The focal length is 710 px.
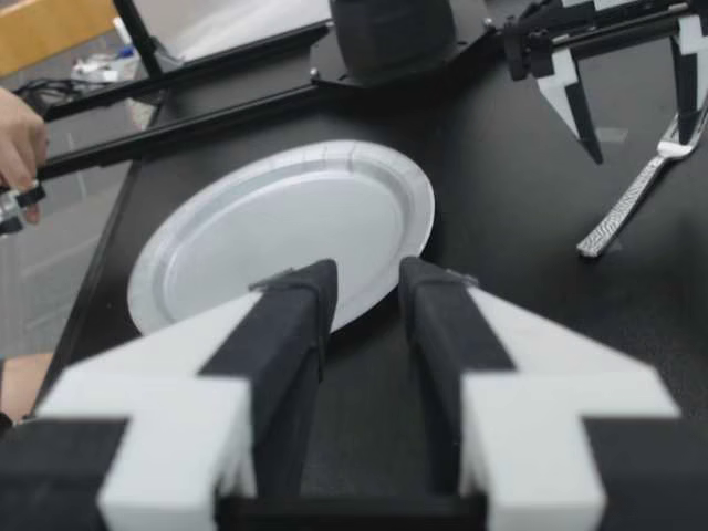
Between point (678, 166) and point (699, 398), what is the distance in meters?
0.23

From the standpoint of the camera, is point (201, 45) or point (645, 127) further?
point (201, 45)

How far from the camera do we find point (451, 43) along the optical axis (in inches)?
30.64

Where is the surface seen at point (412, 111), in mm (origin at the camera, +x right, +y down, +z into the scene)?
(65, -173, 744)

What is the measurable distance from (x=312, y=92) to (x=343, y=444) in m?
0.51

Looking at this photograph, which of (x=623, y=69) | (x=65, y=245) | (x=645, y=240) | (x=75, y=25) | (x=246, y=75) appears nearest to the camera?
(x=645, y=240)

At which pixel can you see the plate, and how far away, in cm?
(278, 221), 65.2 cm

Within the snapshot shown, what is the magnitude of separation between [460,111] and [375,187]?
0.461ft

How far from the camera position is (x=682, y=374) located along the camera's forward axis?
398mm

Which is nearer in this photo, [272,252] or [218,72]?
[272,252]

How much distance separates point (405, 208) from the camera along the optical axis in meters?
0.60

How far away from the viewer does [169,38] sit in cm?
104.9

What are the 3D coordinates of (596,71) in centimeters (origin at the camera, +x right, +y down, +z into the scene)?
(24.3, -20.2, 69.6)

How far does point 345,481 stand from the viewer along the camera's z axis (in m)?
0.41

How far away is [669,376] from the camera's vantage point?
39.9 centimetres

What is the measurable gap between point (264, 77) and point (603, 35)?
591mm

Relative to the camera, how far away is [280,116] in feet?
2.73

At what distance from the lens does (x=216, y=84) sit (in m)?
0.98
